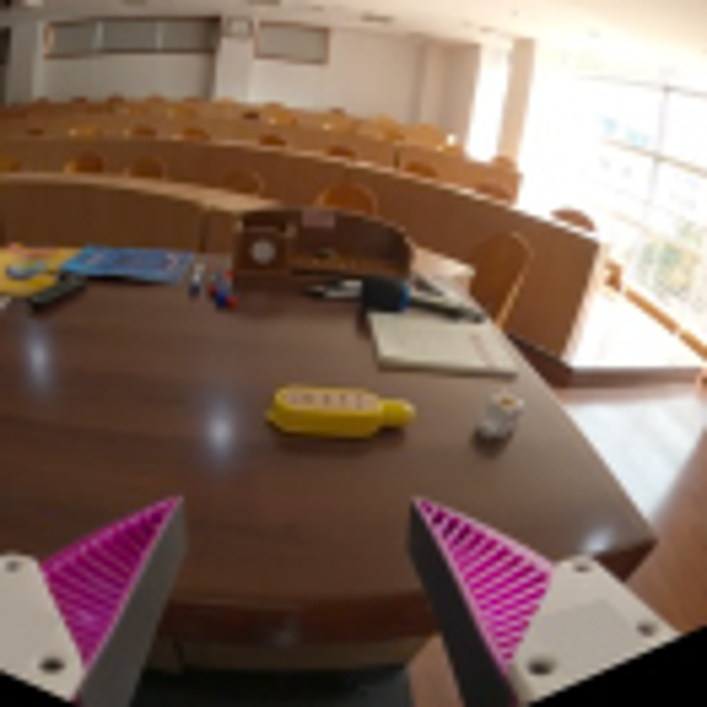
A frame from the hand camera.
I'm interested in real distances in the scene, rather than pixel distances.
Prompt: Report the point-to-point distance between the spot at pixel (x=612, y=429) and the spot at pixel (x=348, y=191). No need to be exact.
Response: approx 222 cm

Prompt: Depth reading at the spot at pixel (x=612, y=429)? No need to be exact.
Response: Somewhere near 251 cm.

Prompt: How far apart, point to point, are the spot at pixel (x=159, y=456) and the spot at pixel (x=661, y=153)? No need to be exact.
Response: Straight line: 526 cm.

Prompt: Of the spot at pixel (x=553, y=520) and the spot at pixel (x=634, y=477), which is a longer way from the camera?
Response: The spot at pixel (x=634, y=477), it's more distant.

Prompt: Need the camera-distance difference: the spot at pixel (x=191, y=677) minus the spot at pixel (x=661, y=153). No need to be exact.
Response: Estimated -279 cm.

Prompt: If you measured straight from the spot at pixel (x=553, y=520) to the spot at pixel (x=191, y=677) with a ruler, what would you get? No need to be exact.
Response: I'd say 107 cm.

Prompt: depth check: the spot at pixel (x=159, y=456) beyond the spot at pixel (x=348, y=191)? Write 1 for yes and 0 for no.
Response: 0

